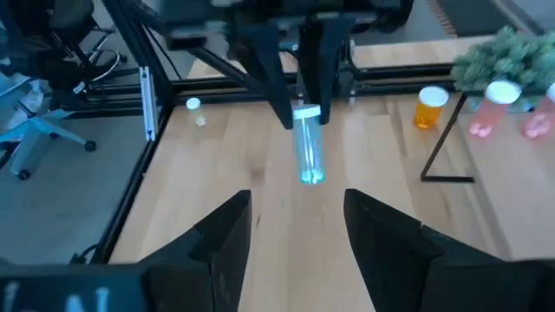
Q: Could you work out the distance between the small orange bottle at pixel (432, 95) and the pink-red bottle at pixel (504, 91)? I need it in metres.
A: approx. 0.214 metres
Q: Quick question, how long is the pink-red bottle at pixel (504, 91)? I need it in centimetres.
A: approx. 6.5 centimetres
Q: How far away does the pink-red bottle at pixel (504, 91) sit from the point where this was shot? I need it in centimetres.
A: approx. 27.4 centimetres
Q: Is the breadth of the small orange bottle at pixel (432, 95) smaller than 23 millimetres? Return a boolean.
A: false
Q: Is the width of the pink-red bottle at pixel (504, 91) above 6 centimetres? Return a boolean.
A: false
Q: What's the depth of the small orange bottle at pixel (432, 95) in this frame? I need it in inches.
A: approx. 18.9 inches
